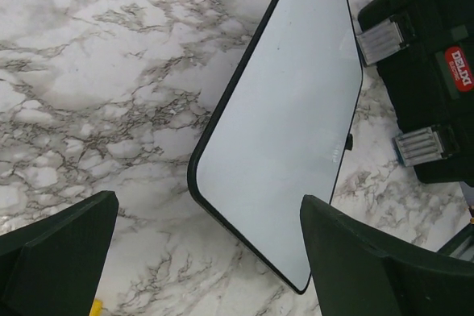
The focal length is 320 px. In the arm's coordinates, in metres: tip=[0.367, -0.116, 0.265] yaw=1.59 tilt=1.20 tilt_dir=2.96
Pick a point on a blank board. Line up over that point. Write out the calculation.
Blank board: at (270, 147)
Spot straight below the gripper: (113, 231)
Error right in the image ≈ 0.122 m
Error up in the image ≈ 0.078 m
Image right, in the arm's axes = (cos(yaw), sin(yaw)) = (cos(1.59), sin(1.59)) = (-0.019, 1.000)
Image up, in the arm's axes = (-sin(yaw), cos(yaw)) = (-1.000, -0.019)
Move = error right · image right + error up · image up = 0.122 · (-0.019, 1.000) + 0.078 · (-1.000, -0.019) = (-0.080, 0.121) m
New position = tip + move = (0.367, -0.116) + (-0.080, 0.121) = (0.287, 0.005) m
Distance to move = √((-0.080)² + 0.121²) = 0.145 m
Lined up already (within 0.02 m)? 0.145 ≥ 0.02, so no
